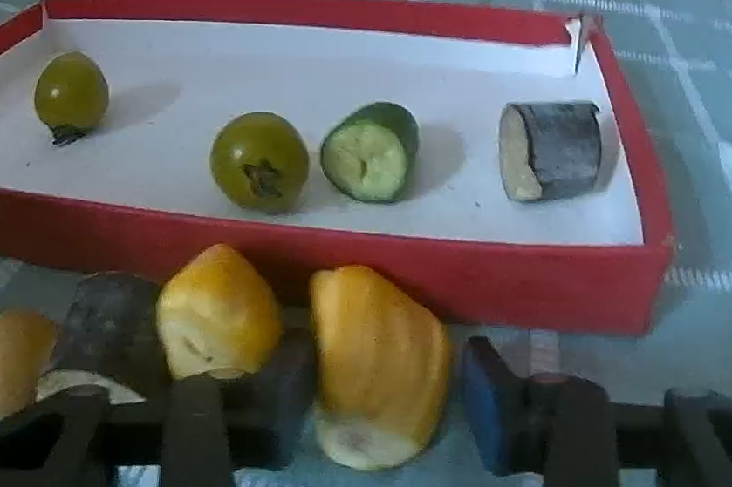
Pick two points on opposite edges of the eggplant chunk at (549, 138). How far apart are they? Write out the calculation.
Real span ≈ 3.4 cm
Edges: (548, 103), (551, 199)
Apparent span = √((551 − 548)² + (199 − 103)²) = 96 px
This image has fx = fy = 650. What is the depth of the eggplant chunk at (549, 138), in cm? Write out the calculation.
Distance = focal length × real span ÷ apparent span = 650 × 3.4 ÷ 96 = 23.0 cm
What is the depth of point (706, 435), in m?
0.073
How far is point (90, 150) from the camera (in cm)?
25.6
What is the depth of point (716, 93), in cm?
34.2
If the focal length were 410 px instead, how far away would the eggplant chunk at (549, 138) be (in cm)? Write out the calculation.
Distance = focal length × real span ÷ apparent span = 410 × 3.4 ÷ 96 = 14.5 cm
